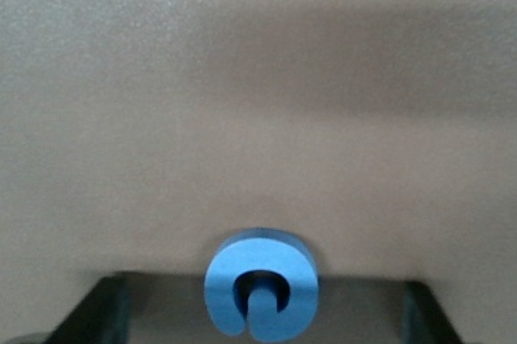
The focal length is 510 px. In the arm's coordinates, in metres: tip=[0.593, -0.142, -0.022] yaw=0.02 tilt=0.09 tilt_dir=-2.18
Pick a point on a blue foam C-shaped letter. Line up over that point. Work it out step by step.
Blue foam C-shaped letter: at (260, 286)
Where the gripper would land: (264, 308)
Offset right in the picture: about 0.002 m
Offset up in the picture: about 0.020 m
Picture right, in the arm's axes = (cos(yaw), sin(yaw)) = (cos(0.02), sin(0.02)) = (1.000, 0.020)
Picture up, in the arm's axes = (-sin(yaw), cos(yaw)) = (-0.020, 1.000)
Move = offset right * picture right + offset up * picture up = 0.002 * (1.000, 0.020) + 0.020 * (-0.020, 1.000) = (0.002, 0.020) m
New position = tip + move = (0.593, -0.142) + (0.002, 0.020) = (0.595, -0.122) m
Length of the move = sqrt(0.002^2 + 0.020^2) = 0.02010 m
Lined up to begin with (within 0.02 m)? 0.02010 >= 0.02, so no
